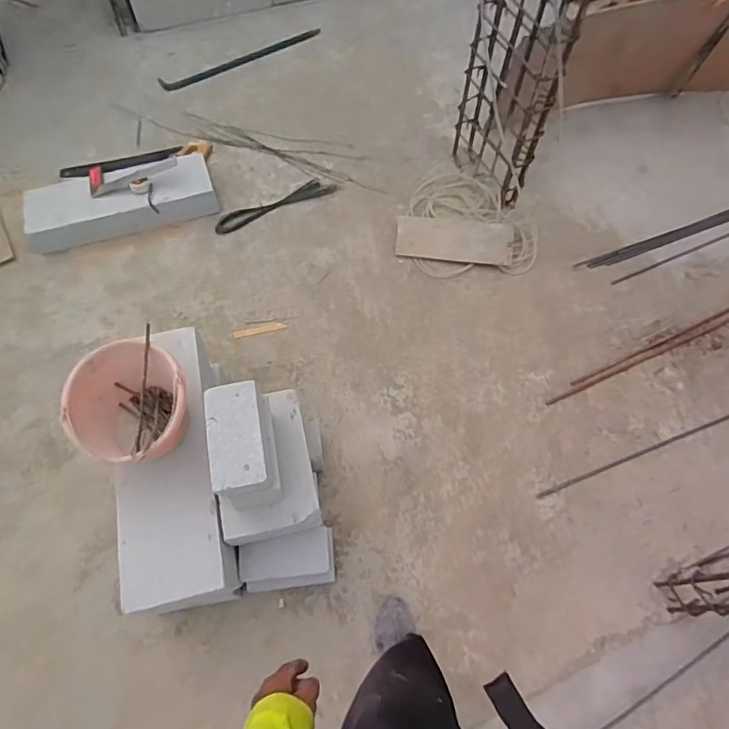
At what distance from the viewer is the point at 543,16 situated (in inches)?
56.72

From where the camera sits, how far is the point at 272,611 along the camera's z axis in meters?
1.277

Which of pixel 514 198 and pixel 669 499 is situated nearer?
pixel 669 499

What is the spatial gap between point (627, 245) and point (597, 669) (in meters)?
1.305

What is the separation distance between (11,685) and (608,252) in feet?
6.906

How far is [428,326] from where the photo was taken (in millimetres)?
1660

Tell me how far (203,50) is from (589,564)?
8.092 ft

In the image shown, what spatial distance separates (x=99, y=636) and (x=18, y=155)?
1.759 meters

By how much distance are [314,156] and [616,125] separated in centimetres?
119.9

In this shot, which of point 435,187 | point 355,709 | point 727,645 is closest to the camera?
point 355,709

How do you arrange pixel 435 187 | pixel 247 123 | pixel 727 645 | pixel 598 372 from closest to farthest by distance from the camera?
pixel 727 645 → pixel 598 372 → pixel 435 187 → pixel 247 123

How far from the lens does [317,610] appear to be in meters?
1.284

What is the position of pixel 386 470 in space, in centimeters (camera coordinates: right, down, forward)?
(6.0, 29.4, 143.7)

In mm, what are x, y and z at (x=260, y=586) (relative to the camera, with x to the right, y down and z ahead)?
(-239, 511, 1194)

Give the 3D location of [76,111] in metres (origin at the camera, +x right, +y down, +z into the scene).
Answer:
(-1.186, -1.043, 2.139)

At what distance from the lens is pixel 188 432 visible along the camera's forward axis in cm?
114.8

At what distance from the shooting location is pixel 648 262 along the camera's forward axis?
1740 millimetres

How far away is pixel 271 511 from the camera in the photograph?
3.573 ft

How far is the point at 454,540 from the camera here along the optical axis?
4.427 ft

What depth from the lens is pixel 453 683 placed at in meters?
1.215

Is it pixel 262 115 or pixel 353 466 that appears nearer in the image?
pixel 353 466

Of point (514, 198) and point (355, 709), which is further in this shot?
point (514, 198)

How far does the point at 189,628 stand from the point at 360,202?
1.468 m
